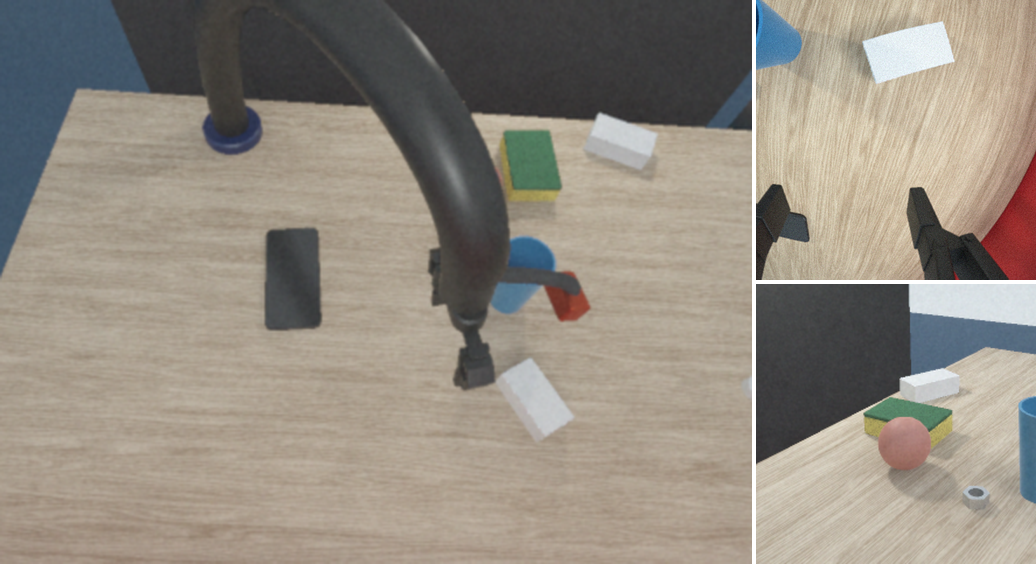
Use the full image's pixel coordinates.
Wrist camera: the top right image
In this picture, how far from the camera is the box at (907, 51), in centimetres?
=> 16.2 centimetres
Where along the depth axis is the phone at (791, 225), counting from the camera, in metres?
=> 0.256 metres
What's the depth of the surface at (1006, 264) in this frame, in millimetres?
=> 281 millimetres
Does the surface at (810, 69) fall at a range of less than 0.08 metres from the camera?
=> no
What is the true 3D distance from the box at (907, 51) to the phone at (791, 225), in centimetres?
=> 31.5 centimetres
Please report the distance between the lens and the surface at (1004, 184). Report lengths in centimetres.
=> 29.9 centimetres
